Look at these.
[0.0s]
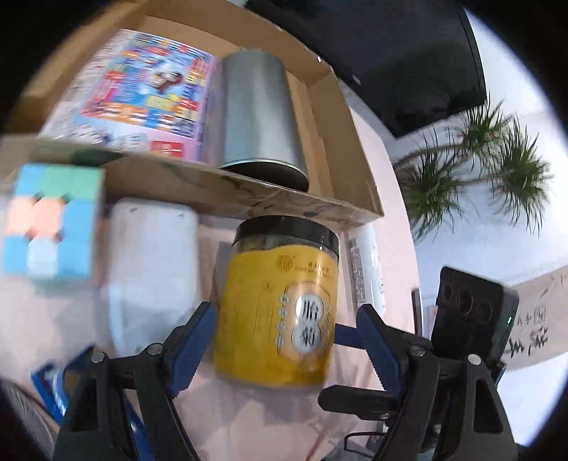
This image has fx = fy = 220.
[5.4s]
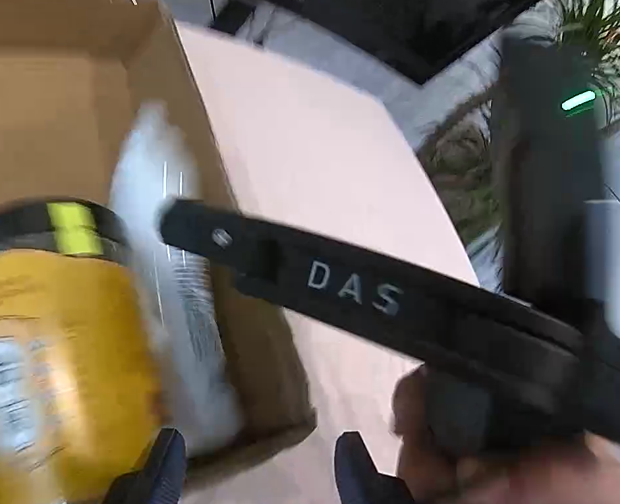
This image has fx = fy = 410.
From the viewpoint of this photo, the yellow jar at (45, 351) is 99 mm away.
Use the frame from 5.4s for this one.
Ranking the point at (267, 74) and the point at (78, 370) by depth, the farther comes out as the point at (267, 74).
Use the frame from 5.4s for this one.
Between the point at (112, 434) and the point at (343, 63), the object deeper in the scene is the point at (343, 63).
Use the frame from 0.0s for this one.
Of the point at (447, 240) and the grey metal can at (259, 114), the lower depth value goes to the grey metal can at (259, 114).
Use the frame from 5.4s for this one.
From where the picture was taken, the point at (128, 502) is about 69 mm away.
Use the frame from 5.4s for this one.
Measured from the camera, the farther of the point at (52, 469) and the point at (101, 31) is the point at (101, 31).
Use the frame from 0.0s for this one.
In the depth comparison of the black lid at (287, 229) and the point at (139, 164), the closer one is the point at (139, 164).
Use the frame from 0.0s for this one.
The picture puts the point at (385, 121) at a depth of 912 mm.
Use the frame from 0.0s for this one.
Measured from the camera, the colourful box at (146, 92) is 109 mm away.
